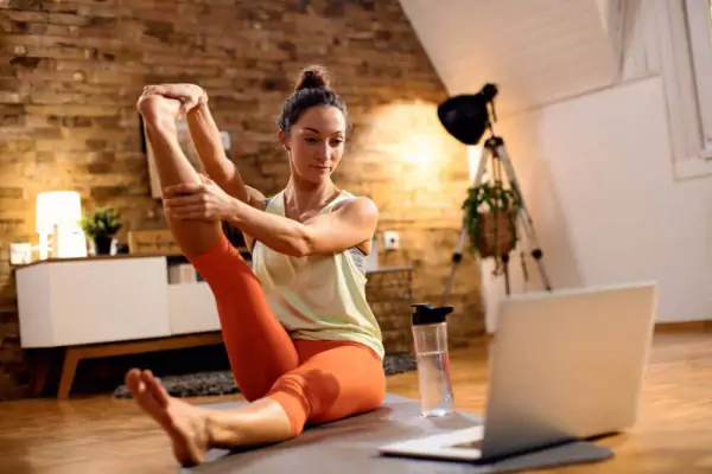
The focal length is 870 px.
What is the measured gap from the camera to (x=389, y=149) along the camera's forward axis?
5727 millimetres

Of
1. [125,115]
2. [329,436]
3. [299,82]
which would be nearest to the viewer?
[329,436]

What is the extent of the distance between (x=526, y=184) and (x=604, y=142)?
0.68m

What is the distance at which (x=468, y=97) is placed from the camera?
5.34 m

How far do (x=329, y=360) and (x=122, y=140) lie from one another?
322 centimetres

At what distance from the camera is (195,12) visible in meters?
5.14

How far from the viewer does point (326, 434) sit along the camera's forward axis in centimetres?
194

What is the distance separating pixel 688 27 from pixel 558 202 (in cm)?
129

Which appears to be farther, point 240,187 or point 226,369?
point 226,369

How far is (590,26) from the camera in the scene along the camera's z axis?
197 inches

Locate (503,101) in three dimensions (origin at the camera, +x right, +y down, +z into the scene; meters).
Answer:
(0.98, -0.91, 5.78)

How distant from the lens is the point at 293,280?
212 cm

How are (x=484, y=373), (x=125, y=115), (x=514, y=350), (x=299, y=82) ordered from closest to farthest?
1. (x=514, y=350)
2. (x=299, y=82)
3. (x=484, y=373)
4. (x=125, y=115)

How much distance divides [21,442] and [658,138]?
3680 millimetres

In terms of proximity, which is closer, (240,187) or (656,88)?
(240,187)

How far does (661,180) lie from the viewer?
4867mm

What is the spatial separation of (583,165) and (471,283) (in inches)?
46.1

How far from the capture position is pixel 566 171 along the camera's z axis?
537cm

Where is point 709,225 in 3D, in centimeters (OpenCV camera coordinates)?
(190, -6, 466)

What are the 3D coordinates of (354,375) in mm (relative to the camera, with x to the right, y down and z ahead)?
(-4, 328, 2057)

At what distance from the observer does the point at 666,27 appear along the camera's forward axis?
188 inches

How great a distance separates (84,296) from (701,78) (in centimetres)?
340

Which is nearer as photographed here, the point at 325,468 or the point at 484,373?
the point at 325,468
